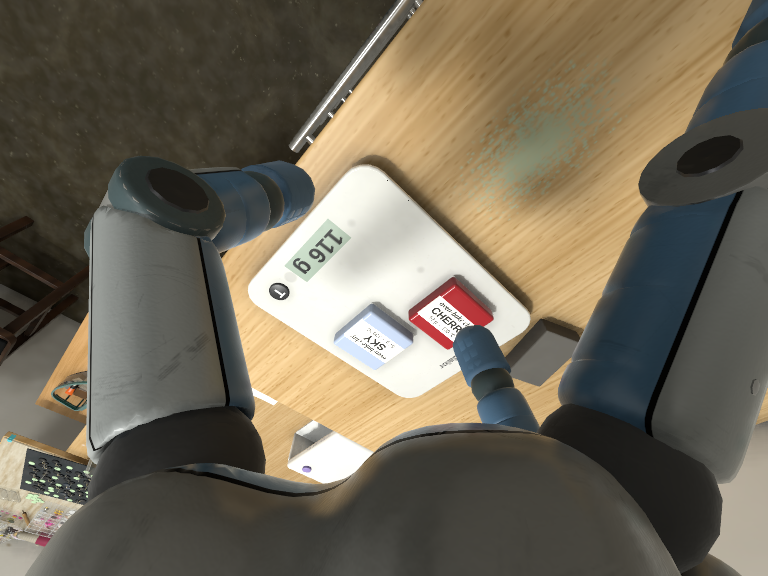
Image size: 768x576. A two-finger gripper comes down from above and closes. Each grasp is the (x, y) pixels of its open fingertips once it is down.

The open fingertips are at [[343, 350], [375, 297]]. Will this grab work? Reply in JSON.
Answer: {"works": true}

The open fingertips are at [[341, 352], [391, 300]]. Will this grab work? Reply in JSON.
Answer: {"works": true}

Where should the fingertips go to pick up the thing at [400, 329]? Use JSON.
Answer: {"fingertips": [[342, 312], [402, 354]]}

